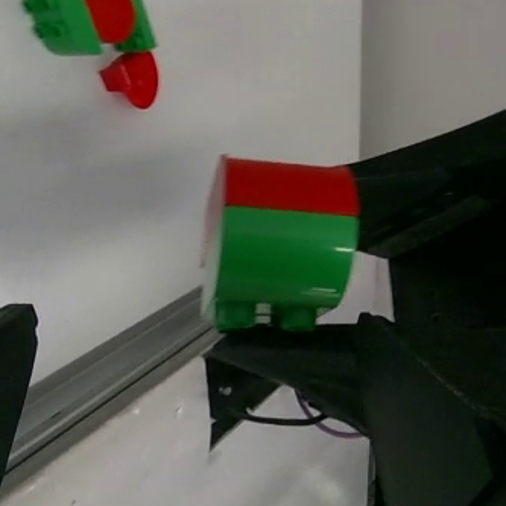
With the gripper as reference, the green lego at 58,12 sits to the left.
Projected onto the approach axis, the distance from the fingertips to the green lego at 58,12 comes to 10 inches.
